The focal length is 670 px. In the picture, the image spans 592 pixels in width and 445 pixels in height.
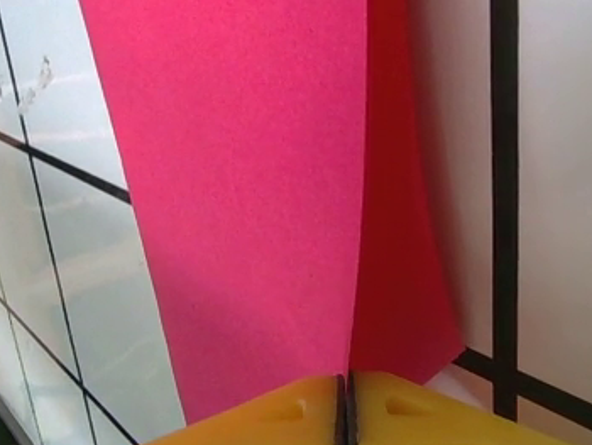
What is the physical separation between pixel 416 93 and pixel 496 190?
0.017 meters

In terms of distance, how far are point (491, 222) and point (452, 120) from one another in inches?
0.56

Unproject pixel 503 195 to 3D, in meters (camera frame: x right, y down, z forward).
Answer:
(0.026, -0.003, 0.083)

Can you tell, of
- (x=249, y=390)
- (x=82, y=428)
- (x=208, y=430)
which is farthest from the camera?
(x=82, y=428)

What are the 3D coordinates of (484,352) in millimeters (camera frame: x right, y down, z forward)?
(27, 18, 95)

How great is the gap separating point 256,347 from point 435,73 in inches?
3.17

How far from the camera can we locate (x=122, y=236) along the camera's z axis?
19.4cm

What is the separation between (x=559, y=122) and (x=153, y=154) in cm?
10.4

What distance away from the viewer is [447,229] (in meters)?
0.093

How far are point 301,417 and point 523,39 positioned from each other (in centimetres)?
5.0

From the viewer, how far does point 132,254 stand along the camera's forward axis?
192mm

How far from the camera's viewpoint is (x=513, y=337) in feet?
0.295

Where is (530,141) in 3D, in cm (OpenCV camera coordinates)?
(2.8, -1.0, 7.8)

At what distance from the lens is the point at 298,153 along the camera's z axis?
0.111 metres

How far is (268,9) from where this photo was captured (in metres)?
0.105

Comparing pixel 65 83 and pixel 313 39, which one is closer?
pixel 313 39

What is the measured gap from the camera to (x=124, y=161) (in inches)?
6.78

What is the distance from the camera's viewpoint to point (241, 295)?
14.4cm

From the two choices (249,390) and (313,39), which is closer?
(313,39)

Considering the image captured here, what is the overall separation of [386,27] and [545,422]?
5.7cm

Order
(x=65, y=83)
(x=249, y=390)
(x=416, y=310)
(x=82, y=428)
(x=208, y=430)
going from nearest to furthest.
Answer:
(x=208, y=430)
(x=416, y=310)
(x=249, y=390)
(x=65, y=83)
(x=82, y=428)

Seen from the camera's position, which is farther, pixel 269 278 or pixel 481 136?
pixel 269 278

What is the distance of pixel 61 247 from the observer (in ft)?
0.807
